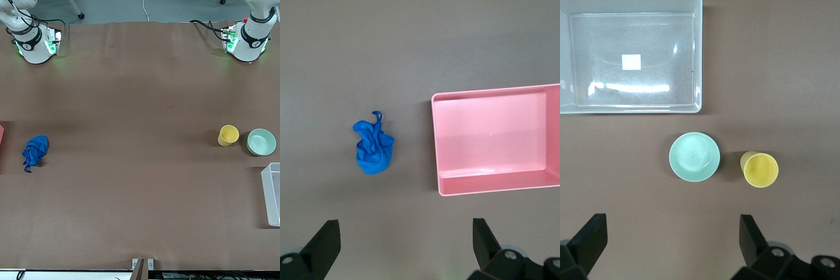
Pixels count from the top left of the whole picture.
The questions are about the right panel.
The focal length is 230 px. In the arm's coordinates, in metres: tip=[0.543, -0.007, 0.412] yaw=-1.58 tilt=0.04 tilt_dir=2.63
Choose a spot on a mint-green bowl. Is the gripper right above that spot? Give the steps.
Mint-green bowl: pixel (694, 156)
Spot straight below the gripper: (685, 147)
Error right in the image ≈ 0.020 m
Error up in the image ≈ -0.023 m
Image right, in the arm's axes = (cos(yaw), sin(yaw)) = (cos(-1.58), sin(-1.58)) = (-0.009, -1.000)
Image up, in the arm's axes = (-sin(yaw), cos(yaw)) = (1.000, -0.009)
Move = error right × image right + error up × image up = 0.020 × (-0.009, -1.000) + (-0.023) × (1.000, -0.009) = (-0.023, -0.020) m
Goal = tip + move = (0.543, -0.007) + (-0.023, -0.020) = (0.520, -0.027) m
Distance to move = √((-0.023)² + (-0.020)²) = 0.030 m
Lined up (within 0.02 m)? 0.030 ≥ 0.02, so no
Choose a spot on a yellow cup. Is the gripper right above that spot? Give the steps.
Yellow cup: pixel (761, 169)
Spot straight below the gripper: (685, 147)
Error right in the image ≈ 0.178 m
Error up in the image ≈ -0.050 m
Image right, in the arm's axes = (cos(yaw), sin(yaw)) = (cos(-1.58), sin(-1.58)) = (-0.009, -1.000)
Image up, in the arm's axes = (-sin(yaw), cos(yaw)) = (1.000, -0.009)
Move = error right × image right + error up × image up = 0.178 × (-0.009, -1.000) + (-0.050) × (1.000, -0.009) = (-0.052, -0.178) m
Goal = tip + move = (0.543, -0.007) + (-0.052, -0.178) = (0.491, -0.185) m
Distance to move = √((-0.052)² + (-0.178)²) = 0.185 m
Lined up (within 0.02 m)? 0.185 ≥ 0.02, so no
